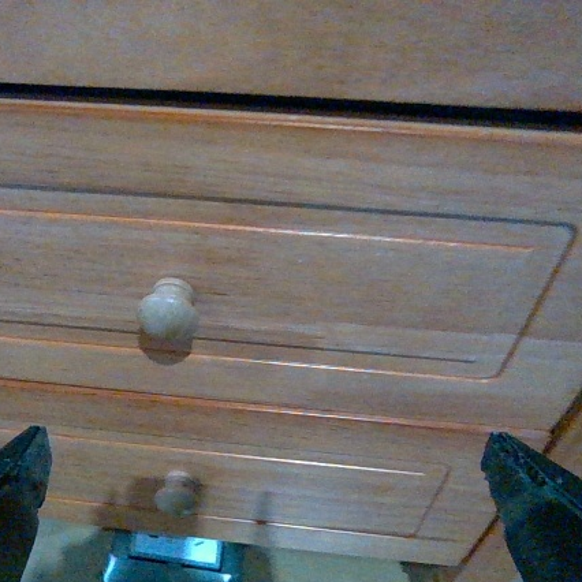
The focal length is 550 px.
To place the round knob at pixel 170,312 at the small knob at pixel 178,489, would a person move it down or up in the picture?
Down
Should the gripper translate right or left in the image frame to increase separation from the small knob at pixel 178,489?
Right
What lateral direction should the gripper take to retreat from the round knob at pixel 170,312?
Right
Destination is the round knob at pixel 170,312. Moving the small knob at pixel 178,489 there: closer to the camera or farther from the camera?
Closer
